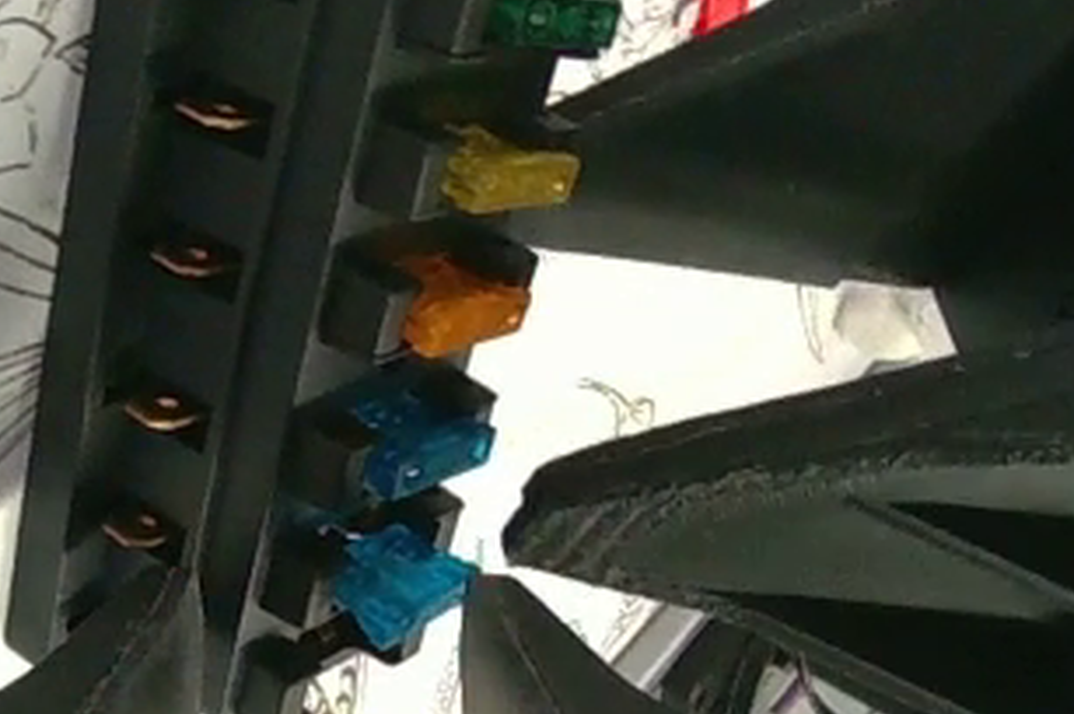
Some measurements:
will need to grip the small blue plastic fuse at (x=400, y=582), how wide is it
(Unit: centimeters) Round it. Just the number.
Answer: 1
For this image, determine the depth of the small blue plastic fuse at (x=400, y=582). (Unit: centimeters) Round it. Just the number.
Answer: 15
